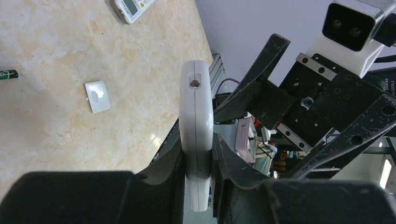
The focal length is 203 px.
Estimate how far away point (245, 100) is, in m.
0.233
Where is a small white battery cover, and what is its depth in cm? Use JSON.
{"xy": [97, 96], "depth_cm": 33.0}
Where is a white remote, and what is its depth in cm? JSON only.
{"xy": [196, 112], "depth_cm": 10.0}
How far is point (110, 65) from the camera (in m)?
0.360
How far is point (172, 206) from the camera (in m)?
0.080
